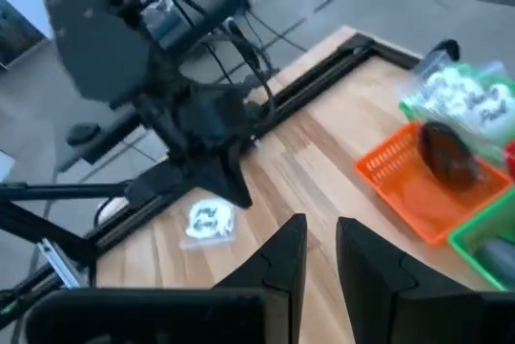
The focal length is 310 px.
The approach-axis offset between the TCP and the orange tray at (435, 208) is 26 cm.
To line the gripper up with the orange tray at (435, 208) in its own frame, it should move 17 cm right and 13 cm down.
